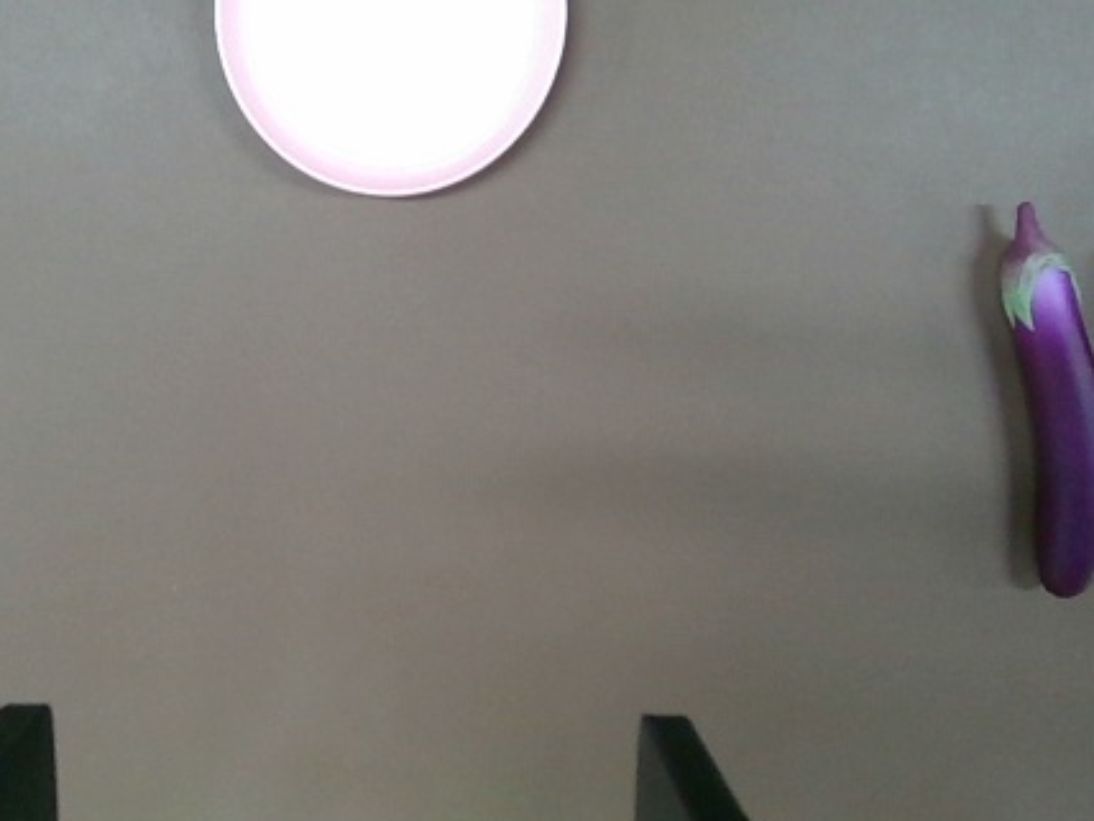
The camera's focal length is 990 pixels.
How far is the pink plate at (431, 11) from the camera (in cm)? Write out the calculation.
True size ≈ 19.8 cm
Opposite edges: (215, 11), (566, 11)
Size in the image = 566 - 215 = 351 px
Distance from the camera = focal length · true size / size in the image = 990 · 19.8 / 351 = 55.8 cm
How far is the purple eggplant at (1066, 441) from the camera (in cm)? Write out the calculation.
True size ≈ 23.0 cm
Opposite edges: (1038, 224), (1086, 584)
Size in the image = √((1086 - 1038)² + (584 - 224)²) = 363 px
Distance from the camera = focal length · true size / size in the image = 990 · 23.0 / 363 = 62.7 cm
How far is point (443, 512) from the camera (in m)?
0.65
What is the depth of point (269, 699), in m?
0.69
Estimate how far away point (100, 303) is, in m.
0.62
